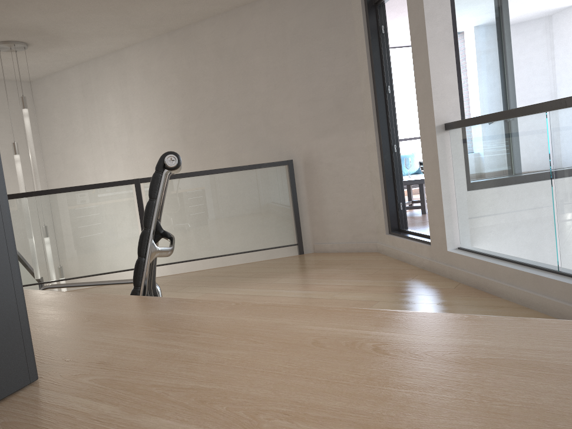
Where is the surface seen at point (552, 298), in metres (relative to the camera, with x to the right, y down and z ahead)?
(1.37, 0.43, 2.71)

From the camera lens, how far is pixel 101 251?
5134mm

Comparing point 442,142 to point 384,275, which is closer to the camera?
point 442,142

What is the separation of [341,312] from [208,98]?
5.68 meters

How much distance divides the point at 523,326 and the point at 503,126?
2818mm

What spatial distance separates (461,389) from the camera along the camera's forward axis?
40cm

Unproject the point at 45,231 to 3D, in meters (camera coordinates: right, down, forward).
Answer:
(-2.32, 0.17, 5.02)

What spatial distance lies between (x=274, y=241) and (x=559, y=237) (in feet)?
10.3

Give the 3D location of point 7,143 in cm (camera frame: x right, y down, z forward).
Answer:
(-407, -104, 759)

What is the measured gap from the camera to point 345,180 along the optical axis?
5218 millimetres

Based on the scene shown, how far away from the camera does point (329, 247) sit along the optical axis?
17.8ft

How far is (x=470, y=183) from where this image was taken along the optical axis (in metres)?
3.50

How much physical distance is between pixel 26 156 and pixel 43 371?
819 centimetres

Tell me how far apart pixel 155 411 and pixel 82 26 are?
6.00 metres

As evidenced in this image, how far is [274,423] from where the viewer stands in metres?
0.38

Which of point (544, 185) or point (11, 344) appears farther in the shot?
point (544, 185)

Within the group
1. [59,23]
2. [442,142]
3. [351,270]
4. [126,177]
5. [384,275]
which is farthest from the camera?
[126,177]

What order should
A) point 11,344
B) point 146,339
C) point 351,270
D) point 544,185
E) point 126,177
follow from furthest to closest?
point 126,177
point 351,270
point 544,185
point 146,339
point 11,344

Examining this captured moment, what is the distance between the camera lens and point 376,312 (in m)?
0.62

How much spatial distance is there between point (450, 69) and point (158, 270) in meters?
4.68

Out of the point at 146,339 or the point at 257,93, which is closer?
the point at 146,339

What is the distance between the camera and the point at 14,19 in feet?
16.7

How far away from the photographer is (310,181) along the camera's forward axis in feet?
17.9
